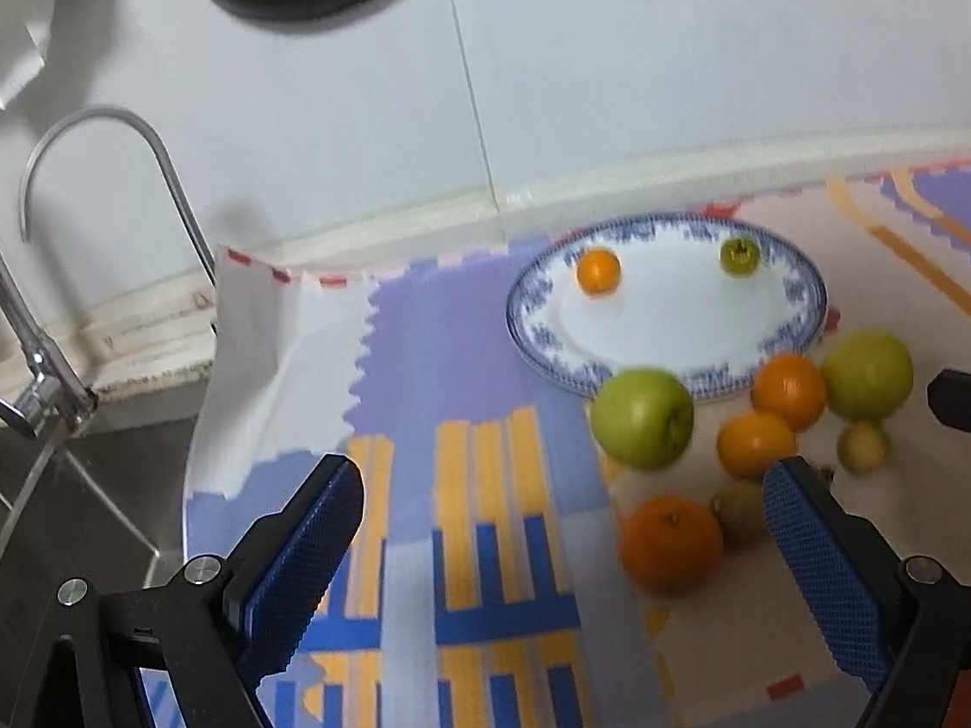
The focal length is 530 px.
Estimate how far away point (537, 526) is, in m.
0.234
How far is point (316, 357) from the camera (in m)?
0.376
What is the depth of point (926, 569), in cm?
6.2
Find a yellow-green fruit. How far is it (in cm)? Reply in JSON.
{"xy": [868, 373], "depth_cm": 22.7}
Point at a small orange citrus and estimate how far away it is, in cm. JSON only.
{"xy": [752, 443], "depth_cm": 22.3}
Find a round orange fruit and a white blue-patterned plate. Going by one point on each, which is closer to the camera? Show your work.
Round orange fruit: at (671, 540), depth ≈ 18.4 cm
White blue-patterned plate: at (681, 314), depth ≈ 34.8 cm
Depths: 18.4 < 34.8
Closer: round orange fruit
